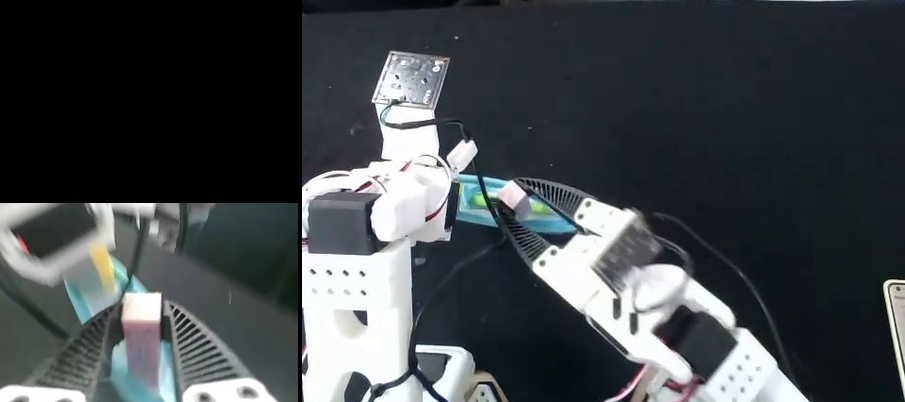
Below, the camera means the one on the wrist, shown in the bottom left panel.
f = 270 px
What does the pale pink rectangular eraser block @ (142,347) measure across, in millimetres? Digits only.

16

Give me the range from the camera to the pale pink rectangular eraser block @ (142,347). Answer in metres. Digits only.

0.129

